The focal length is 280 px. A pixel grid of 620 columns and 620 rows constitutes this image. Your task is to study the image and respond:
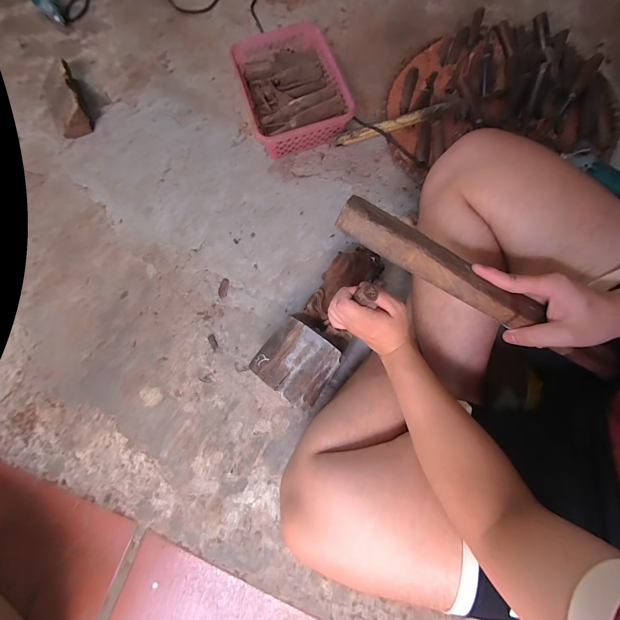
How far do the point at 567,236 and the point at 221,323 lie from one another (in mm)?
575

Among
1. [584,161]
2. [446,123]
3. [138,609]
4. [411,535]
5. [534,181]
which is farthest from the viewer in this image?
[446,123]

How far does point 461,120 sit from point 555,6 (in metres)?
0.42

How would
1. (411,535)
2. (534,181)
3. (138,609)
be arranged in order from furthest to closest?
1. (138,609)
2. (534,181)
3. (411,535)

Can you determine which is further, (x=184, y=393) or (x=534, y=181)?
(x=184, y=393)

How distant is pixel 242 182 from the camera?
66.4 cm

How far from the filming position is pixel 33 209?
2.182ft

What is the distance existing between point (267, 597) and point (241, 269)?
2.012 feet

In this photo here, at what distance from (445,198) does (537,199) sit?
0.345 feet

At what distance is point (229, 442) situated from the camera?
0.54m

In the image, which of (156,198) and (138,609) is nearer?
(138,609)

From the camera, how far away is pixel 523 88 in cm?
62.1

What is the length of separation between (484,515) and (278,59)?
94.3 centimetres

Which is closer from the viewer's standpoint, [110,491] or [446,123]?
[110,491]

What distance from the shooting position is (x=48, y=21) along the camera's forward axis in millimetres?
738

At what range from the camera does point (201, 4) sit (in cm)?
78.6

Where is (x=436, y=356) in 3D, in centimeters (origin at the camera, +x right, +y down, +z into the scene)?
(19.9, 7.3, 44.2)

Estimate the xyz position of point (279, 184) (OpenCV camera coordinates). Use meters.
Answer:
(-0.072, -0.293, 0.661)

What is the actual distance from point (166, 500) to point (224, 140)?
0.80 m

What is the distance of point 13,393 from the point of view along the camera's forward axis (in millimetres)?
597

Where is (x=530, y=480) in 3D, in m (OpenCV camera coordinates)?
(0.281, 0.217, 0.359)

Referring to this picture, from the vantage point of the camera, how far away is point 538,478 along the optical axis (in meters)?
0.36

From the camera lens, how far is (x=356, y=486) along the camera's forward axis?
338 mm
